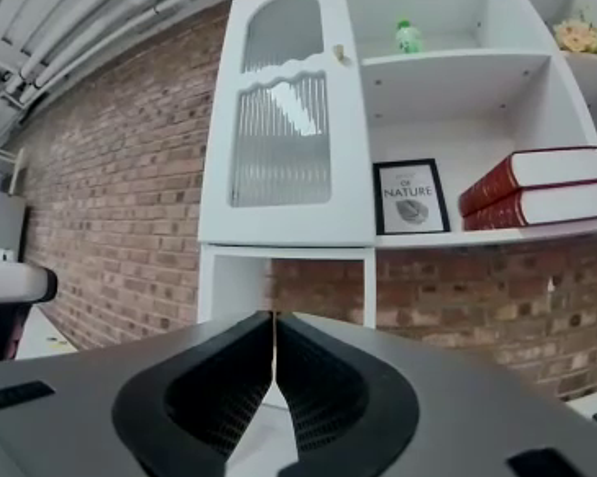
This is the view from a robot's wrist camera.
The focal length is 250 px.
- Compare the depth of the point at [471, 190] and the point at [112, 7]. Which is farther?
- the point at [112, 7]
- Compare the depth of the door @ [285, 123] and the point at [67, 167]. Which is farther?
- the point at [67, 167]
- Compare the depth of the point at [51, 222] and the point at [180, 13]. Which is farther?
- the point at [51, 222]
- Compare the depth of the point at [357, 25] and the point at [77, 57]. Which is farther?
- the point at [77, 57]
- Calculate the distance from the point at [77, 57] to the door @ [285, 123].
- about 2.005 m
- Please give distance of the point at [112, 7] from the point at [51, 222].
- about 1.478 m
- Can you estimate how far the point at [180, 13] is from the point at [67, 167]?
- about 1.230 m
